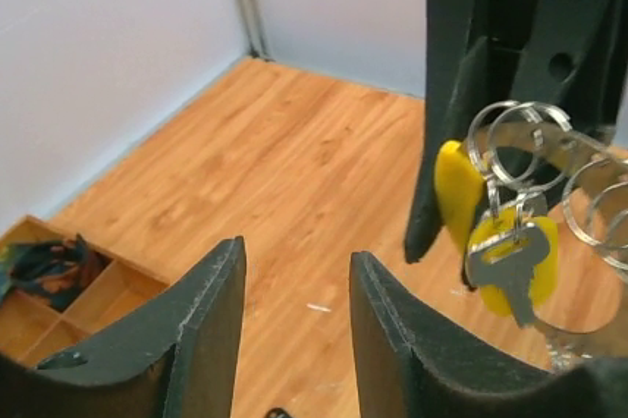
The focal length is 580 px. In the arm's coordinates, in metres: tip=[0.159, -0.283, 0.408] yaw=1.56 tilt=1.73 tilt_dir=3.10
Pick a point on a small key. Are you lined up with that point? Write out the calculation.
Small key: pixel (498, 269)
Where the gripper would land, going straight down: below the image
Error right in the image: about 0.055 m
Error up in the image: about 0.008 m
Image right, in the arm's axes = (cos(yaw), sin(yaw)) = (cos(1.56), sin(1.56)) = (0.011, 1.000)
Image up, in the arm's axes = (-sin(yaw), cos(yaw)) = (-1.000, 0.011)
Move = error right * image right + error up * image up = 0.055 * (0.011, 1.000) + 0.008 * (-1.000, 0.011) = (-0.007, 0.055) m
Target = tip + move = (0.159, -0.283) + (-0.007, 0.055) = (0.152, -0.228) m
Length of the move = sqrt((-0.007)^2 + 0.055^2) = 0.055 m
Lined up (within 0.02 m)? 0.055 >= 0.02, so no
